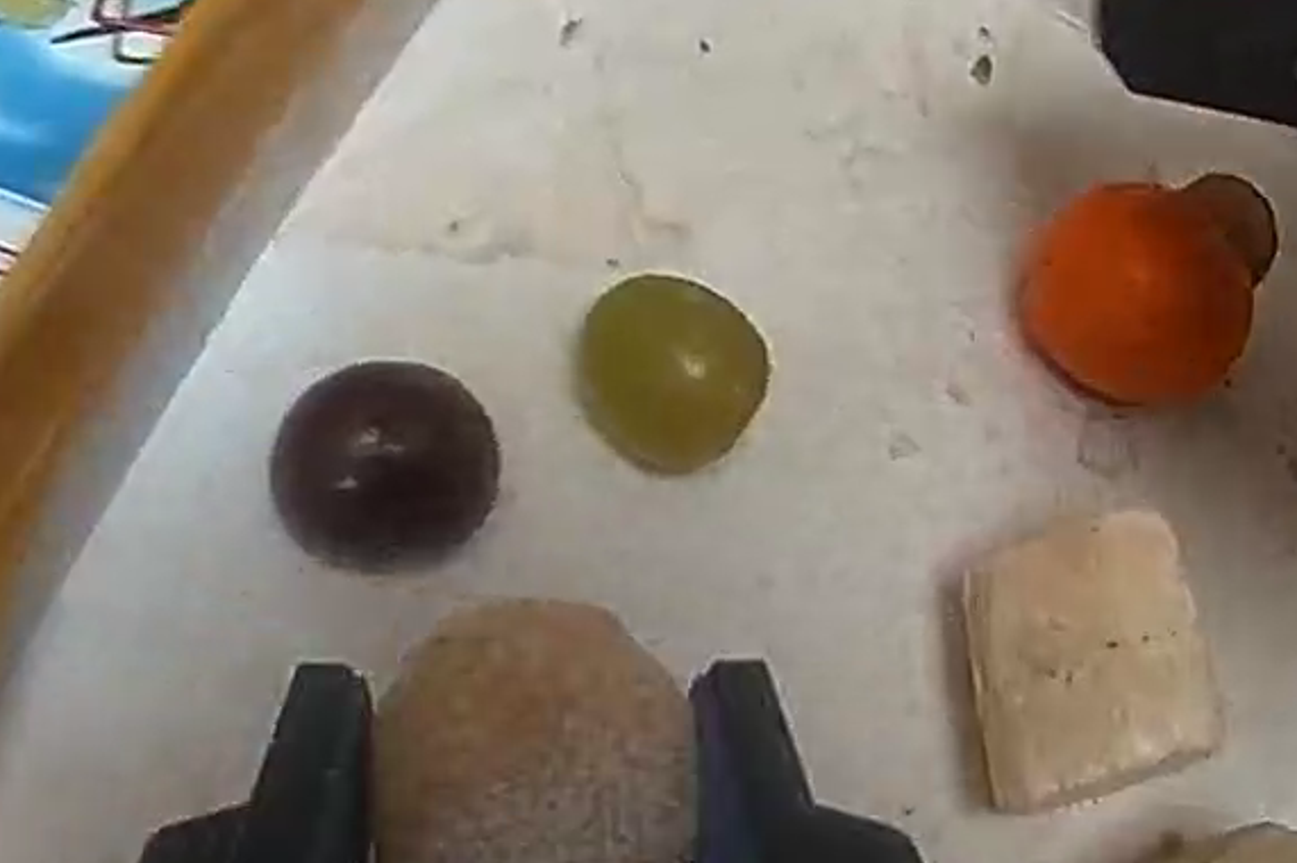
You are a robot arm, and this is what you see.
If someone meant to list the green grape at (666, 371) and the dark grape at (387, 464) from left to right but mistakenly went right to left, which would they name first, the green grape at (666, 371) or the dark grape at (387, 464)?
(A) the green grape (B) the dark grape
Answer:
A
Does the round beige cake miss out on being the more distant of it and the green grape at (666, 371) from the lens?
(A) no (B) yes
Answer:
B
To move the dark grape at (387, 464) away from the middle of the image, do I slide it left or right?
(A) left (B) right
Answer:
A
If the round beige cake and the green grape at (666, 371) were lined up directly in front of the lens without changing how far each is from it, which would be at least partly hidden, the round beige cake or the green grape at (666, 371)?
(A) the round beige cake (B) the green grape
Answer:
B
